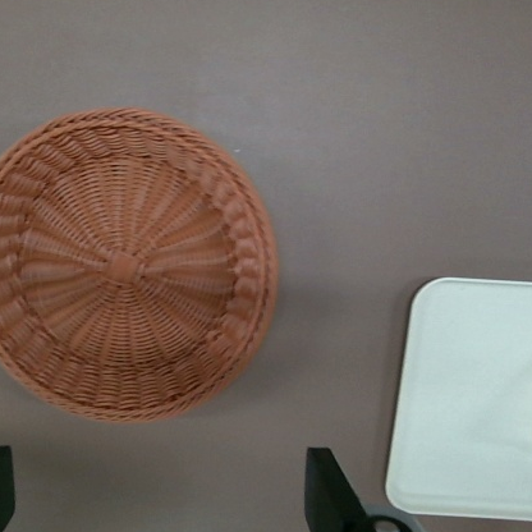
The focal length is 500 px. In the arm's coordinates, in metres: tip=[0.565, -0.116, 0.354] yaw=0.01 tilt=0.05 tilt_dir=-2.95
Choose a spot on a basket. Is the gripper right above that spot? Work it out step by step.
Basket: at (122, 262)
Where the gripper would land: (202, 287)
Offset right in the picture ≈ -0.080 m
Offset up in the picture ≈ 0.025 m
Picture right, in the arm's axes = (cos(yaw), sin(yaw)) = (cos(0.01), sin(0.01)) = (1.000, 0.010)
Picture up, in the arm's axes = (-sin(yaw), cos(yaw)) = (-0.010, 1.000)
Move = offset right * picture right + offset up * picture up = -0.080 * (1.000, 0.010) + 0.025 * (-0.010, 1.000) = (-0.080, 0.024) m
New position = tip + move = (0.565, -0.116) + (-0.080, 0.024) = (0.485, -0.092) m
Distance to move = sqrt((-0.080)^2 + 0.024^2) = 0.084 m
Lined up (within 0.02 m)? 0.084 >= 0.02, so no
